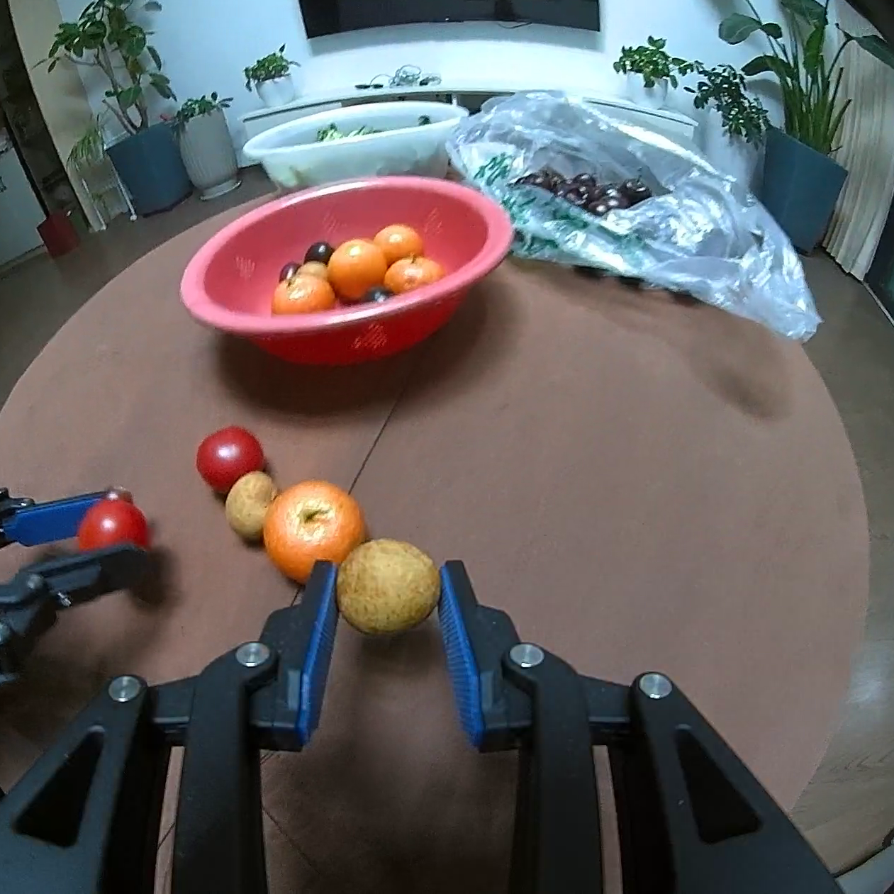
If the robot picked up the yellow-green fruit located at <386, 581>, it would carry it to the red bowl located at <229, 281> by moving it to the left in the frame.
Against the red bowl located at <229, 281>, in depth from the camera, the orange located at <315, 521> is closer.
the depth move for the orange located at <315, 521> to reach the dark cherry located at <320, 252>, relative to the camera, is farther
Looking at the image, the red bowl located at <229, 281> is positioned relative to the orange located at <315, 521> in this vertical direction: up.
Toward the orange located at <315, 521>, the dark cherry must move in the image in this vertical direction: down.
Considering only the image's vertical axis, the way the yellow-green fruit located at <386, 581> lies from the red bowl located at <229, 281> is down.
